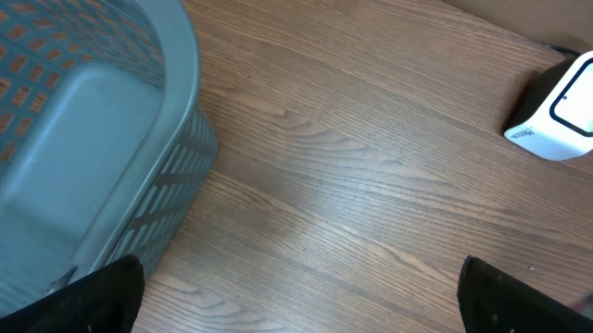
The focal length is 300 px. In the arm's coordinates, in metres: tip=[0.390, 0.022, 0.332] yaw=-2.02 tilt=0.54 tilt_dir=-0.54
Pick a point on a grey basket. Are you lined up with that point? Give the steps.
Grey basket: pixel (107, 138)
Where the gripper would land: (286, 209)
Gap right in the picture ≈ -0.259 m
Gap up in the picture ≈ 0.099 m
Picture right, in the arm's axes = (cos(yaw), sin(yaw)) = (cos(-2.02), sin(-2.02)) = (-0.434, -0.901)
Picture up, in the arm's axes = (-sin(yaw), cos(yaw)) = (0.901, -0.434)
Move = gap right * picture right + gap up * picture up = -0.259 * (-0.434, -0.901) + 0.099 * (0.901, -0.434) = (0.202, 0.190) m
New position = tip + move = (0.390, 0.022) + (0.202, 0.190) = (0.592, 0.212) m
Distance to move = sqrt(0.202^2 + 0.190^2) = 0.277 m
Lined up (within 0.02 m)? 0.277 >= 0.02, so no
